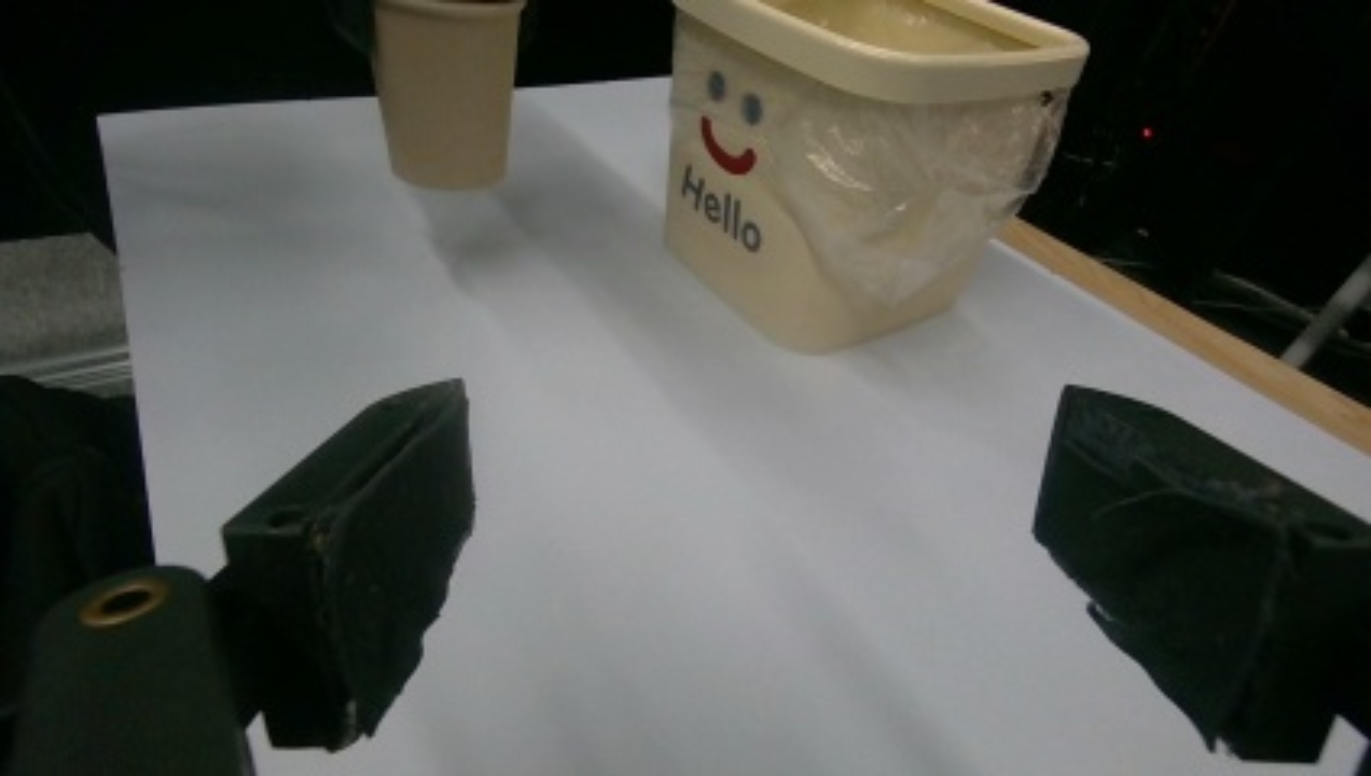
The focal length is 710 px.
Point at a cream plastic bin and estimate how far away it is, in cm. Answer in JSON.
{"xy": [868, 111], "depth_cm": 28.1}
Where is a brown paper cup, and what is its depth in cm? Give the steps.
Pixel: (444, 56)
Opposite edges: (379, 93), (512, 93)
Size in the image = 512 - 379 = 133 px
Physical size ≈ 5.4 cm
Depth = focal length × physical size / size in the image = 710 × 5.4 / 133 = 28.8 cm
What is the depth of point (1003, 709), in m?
0.225
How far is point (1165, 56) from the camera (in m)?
1.478
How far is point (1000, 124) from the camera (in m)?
0.312
